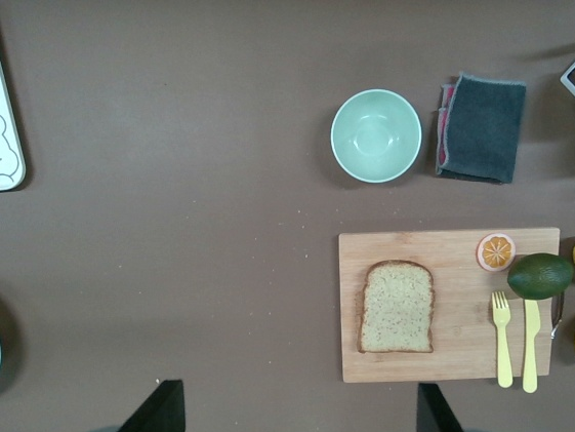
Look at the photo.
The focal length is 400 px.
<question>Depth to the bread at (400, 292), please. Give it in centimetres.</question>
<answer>approx. 58.0 centimeters</answer>
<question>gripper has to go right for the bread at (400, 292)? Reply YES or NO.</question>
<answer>YES</answer>
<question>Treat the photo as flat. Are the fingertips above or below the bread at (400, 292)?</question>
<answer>below</answer>
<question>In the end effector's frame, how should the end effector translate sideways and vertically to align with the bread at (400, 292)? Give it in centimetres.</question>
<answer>11.7 centimeters to the right, 5.4 centimeters down</answer>
